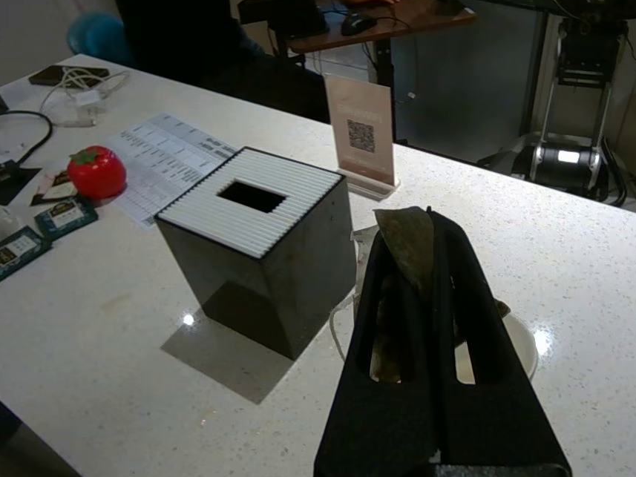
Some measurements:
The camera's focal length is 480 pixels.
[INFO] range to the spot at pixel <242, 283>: 46.0 centimeters
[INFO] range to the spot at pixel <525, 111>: 168.4 centimeters
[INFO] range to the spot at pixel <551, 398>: 42.0 centimeters
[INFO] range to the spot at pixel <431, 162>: 72.9 centimeters
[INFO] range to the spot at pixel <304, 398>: 47.5 centimeters
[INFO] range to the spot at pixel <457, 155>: 201.2 centimeters
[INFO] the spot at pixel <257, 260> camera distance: 41.4 centimeters
